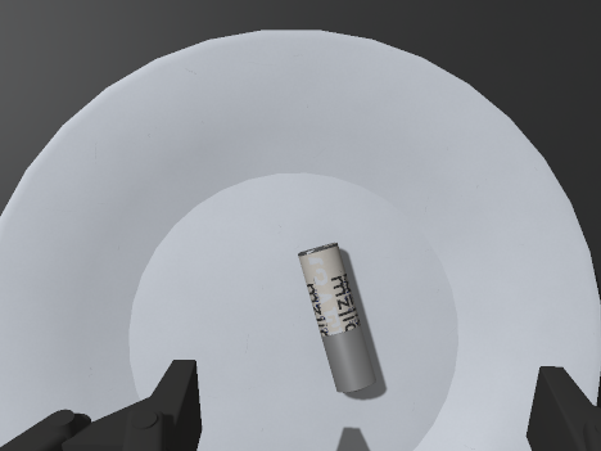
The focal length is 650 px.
what's the side-to-side gap from the fingers to the plate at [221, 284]
[cm]
My estimate is 4.5 centimeters left.

what's the side-to-side gap from the fingers to the battery
[cm]
My estimate is 0.5 centimeters left.

what's the side-to-side gap from the fingers to the spot at [596, 143]
[cm]
My estimate is 9.4 centimeters right.

what's the side-to-side gap from the fingers to the spot at [588, 204]
[cm]
My estimate is 9.1 centimeters right.

what's the side-to-side gap from the fingers to the spot at [218, 122]
[cm]
My estimate is 4.5 centimeters left.

The spot at [588, 204]: still ahead of the fingertips after they advance 6.6 centimeters in the direction they face?
yes

Tell me whether the spot at [218, 122] is above or below the gripper axis in the wrist view, and how far. [cm]
Looks like 3.5 centimeters up.

